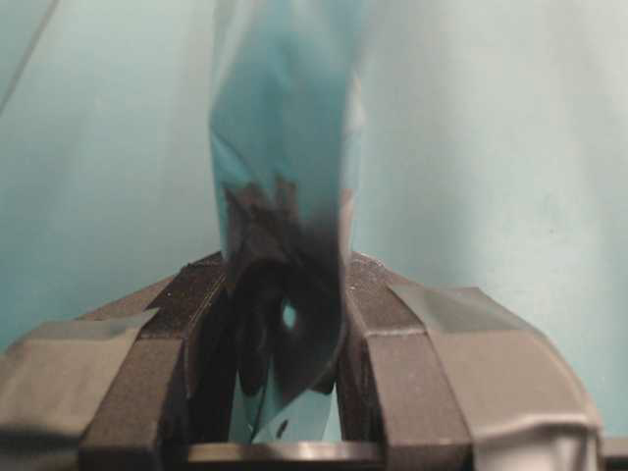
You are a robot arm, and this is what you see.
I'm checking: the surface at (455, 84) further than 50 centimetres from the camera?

No

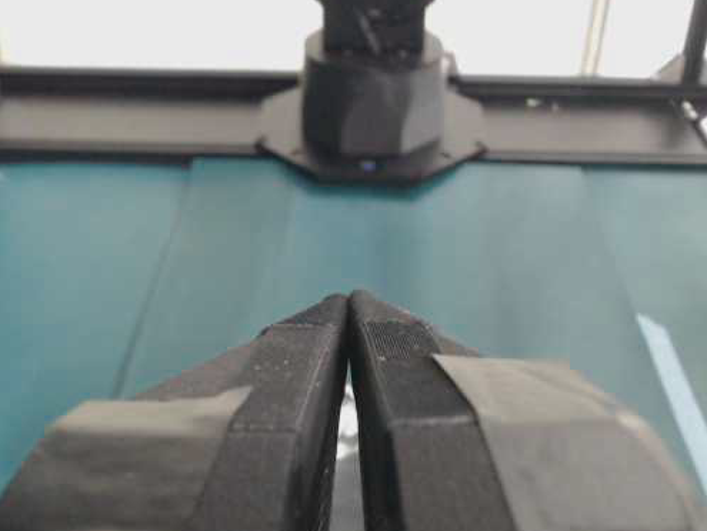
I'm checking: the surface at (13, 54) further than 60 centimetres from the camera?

Yes

